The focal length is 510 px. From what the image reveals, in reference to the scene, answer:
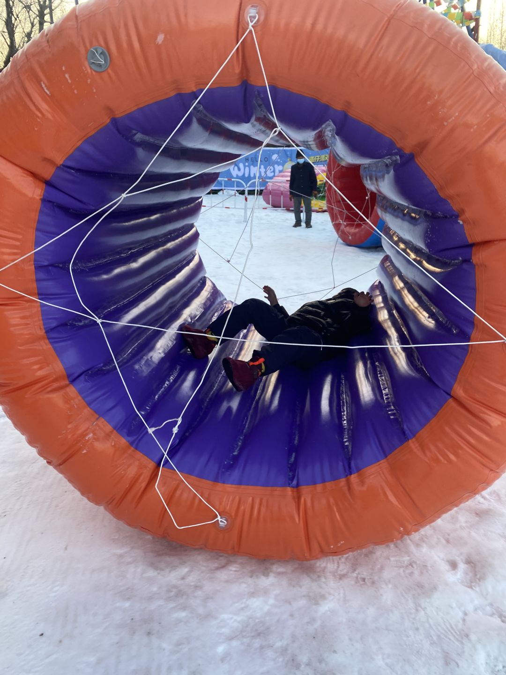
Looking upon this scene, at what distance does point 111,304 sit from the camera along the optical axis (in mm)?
2012

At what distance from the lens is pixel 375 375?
6.31 ft

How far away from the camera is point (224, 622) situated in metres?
1.47

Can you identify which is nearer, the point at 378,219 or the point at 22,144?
the point at 22,144

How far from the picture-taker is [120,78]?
127 cm

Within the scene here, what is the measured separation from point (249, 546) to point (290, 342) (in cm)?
81

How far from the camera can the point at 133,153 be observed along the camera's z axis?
1510 millimetres

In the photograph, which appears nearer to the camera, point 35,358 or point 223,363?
point 35,358

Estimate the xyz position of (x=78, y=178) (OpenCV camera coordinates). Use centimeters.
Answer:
(-51, -46, 148)

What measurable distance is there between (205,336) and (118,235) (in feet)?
1.85

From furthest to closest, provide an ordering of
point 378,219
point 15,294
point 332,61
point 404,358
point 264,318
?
point 378,219 > point 264,318 > point 404,358 > point 15,294 > point 332,61

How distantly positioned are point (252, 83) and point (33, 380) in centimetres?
103

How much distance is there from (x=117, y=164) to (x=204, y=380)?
3.19 ft

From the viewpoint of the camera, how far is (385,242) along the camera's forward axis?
2.61 m

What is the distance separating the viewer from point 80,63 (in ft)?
4.17

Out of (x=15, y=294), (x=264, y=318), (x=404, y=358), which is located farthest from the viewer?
(x=264, y=318)

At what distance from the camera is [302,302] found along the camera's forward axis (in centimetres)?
419

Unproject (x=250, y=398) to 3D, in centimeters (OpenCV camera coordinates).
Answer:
(-1, 25, 206)

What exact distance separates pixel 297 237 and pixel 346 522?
5.75 meters

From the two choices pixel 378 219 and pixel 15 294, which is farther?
pixel 378 219

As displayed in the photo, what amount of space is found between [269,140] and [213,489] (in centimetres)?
116

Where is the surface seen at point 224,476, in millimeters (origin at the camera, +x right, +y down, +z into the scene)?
(-90, 443, 1611)

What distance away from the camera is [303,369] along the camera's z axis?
2314 millimetres
